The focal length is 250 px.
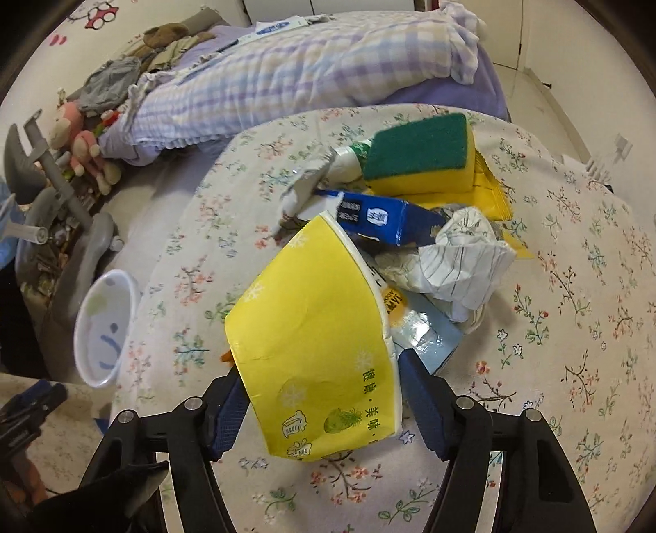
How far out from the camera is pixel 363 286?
0.362ft

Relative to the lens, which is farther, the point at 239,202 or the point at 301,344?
the point at 239,202

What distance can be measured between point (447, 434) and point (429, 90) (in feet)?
1.341

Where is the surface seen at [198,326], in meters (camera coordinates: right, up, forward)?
(-0.118, -0.034, 0.203)

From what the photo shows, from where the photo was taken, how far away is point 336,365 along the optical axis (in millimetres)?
101

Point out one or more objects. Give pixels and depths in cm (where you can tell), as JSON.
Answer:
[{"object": "flattened yellow paper cup", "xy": [312, 320], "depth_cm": 10.2}, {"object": "blue carton", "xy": [381, 219], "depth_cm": 12.8}, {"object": "flowered tablecloth", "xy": [574, 328]}, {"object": "green-and-yellow sponge", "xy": [422, 156], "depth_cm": 15.0}, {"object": "crumpled white paper", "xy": [463, 263], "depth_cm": 9.0}, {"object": "checked quilt", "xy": [328, 70]}]

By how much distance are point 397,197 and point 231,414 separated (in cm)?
18.1

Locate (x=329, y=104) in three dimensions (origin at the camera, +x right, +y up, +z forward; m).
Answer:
(-0.001, 0.293, 0.324)

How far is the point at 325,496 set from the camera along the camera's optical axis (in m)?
0.131

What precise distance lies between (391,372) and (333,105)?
393mm

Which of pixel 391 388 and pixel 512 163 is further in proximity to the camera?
pixel 512 163

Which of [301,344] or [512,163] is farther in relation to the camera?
[512,163]

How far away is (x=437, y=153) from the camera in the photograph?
0.141 m

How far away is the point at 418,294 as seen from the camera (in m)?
0.143

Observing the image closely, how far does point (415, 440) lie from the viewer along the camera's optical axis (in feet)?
0.454

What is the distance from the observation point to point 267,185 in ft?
0.849

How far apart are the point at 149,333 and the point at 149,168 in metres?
1.379

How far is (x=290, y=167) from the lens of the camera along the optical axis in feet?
0.868
